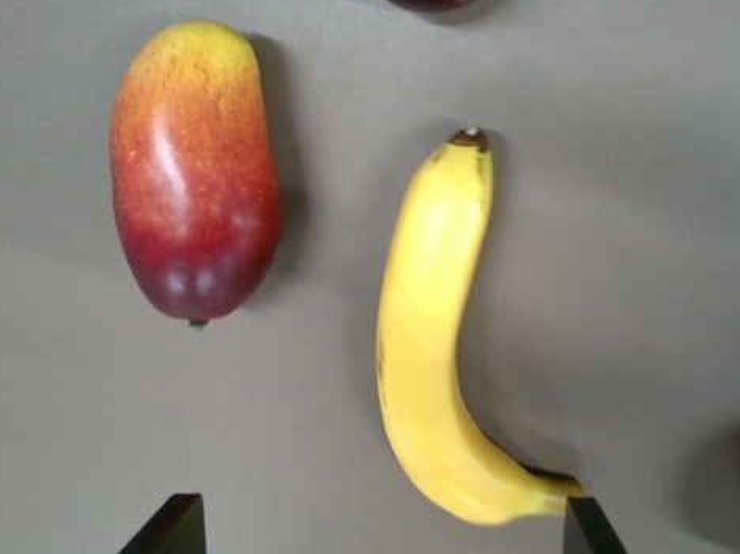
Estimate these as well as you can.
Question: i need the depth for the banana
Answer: 252 millimeters

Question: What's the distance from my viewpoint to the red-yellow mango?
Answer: 236 millimeters

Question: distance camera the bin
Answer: not in view

